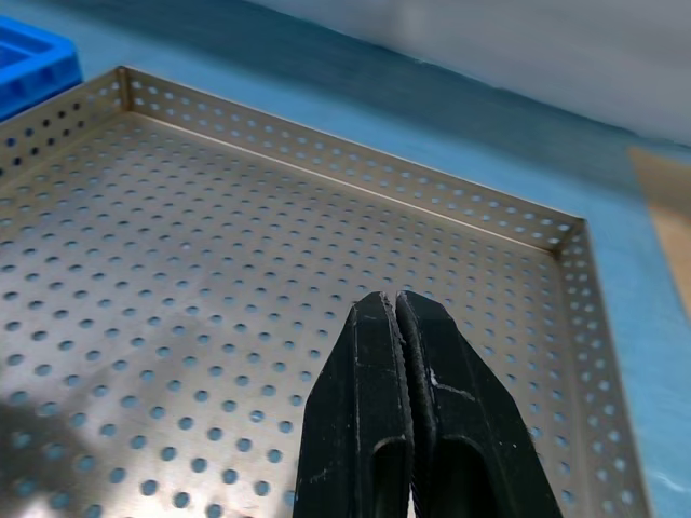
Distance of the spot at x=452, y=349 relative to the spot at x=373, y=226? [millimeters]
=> About 261 mm
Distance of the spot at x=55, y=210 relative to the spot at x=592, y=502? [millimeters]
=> About 351 mm
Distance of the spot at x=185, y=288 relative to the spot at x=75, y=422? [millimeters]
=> About 90 mm
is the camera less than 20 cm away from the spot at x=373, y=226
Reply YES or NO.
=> NO
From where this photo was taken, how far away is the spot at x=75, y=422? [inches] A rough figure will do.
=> About 7 in
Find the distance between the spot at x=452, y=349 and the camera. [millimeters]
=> About 73 mm
